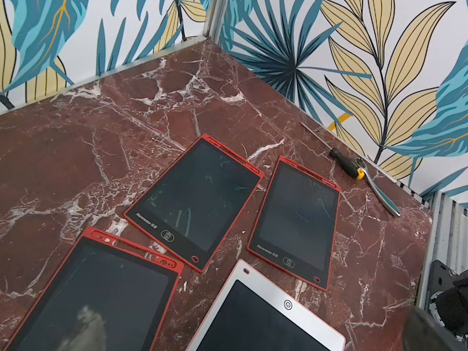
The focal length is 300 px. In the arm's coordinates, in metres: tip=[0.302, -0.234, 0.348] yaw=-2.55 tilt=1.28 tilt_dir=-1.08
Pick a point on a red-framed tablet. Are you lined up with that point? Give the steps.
Red-framed tablet: pixel (189, 208)
Where the gripper would land, going straight down: below the image
Offset right in the image: about 0.001 m
Offset up in the image: about 0.254 m
Image right, in the arm's axes = (cos(yaw), sin(yaw)) = (cos(-2.55), sin(-2.55)) = (-0.830, -0.558)
Image up, in the arm's axes = (-sin(yaw), cos(yaw)) = (0.558, -0.830)
Move = offset right * image right + offset up * image up = 0.001 * (-0.830, -0.558) + 0.254 * (0.558, -0.830) = (0.141, -0.211) m
New position = tip + move = (0.302, -0.234) + (0.141, -0.211) = (0.443, -0.445) m
Distance to move = sqrt(0.141^2 + (-0.211)^2) = 0.254 m
Lined up (within 0.02 m)? 0.254 >= 0.02, so no
